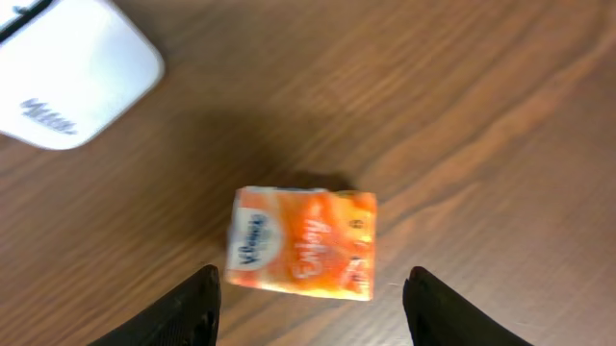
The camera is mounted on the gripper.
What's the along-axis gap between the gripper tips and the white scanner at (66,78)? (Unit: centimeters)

Still 8.8 centimeters.

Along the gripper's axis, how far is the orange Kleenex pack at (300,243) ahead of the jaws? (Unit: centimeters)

5.1 centimeters from the fingertips.

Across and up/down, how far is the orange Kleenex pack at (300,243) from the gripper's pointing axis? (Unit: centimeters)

It's 0.4 centimeters to the left and 2.5 centimeters down in the gripper's frame.

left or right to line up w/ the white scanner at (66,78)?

Left for the white scanner at (66,78).

